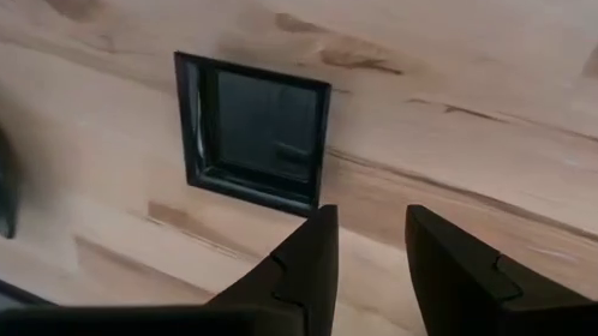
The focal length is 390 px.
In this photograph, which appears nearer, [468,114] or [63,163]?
[468,114]

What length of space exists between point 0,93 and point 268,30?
0.16m

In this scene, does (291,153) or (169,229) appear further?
(169,229)

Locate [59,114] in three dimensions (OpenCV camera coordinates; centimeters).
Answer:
(-12.2, -2.8, 21.0)

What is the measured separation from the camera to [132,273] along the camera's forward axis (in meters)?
0.26

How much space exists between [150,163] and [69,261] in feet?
0.43

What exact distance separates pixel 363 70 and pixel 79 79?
13.8 cm

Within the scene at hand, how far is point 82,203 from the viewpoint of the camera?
9.58 inches

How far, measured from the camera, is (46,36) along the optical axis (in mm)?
187

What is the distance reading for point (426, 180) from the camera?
15.2 centimetres

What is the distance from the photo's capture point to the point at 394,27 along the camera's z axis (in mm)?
128

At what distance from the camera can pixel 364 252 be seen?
0.18 m

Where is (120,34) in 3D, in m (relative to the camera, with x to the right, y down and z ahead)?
(-0.075, -0.057, 0.171)

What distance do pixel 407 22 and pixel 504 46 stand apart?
0.03 metres

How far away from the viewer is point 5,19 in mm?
191

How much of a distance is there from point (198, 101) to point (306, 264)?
0.11m

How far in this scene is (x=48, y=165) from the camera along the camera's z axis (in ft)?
0.77

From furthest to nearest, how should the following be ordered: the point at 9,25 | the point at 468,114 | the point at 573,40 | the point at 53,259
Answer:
1. the point at 53,259
2. the point at 9,25
3. the point at 468,114
4. the point at 573,40

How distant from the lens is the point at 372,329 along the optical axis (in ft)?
0.69

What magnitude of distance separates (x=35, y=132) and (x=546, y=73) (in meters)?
0.25

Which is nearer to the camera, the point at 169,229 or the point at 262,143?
the point at 262,143

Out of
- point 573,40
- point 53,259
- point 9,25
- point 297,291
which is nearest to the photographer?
point 297,291

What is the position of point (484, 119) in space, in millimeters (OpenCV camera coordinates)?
(66, -17, 132)
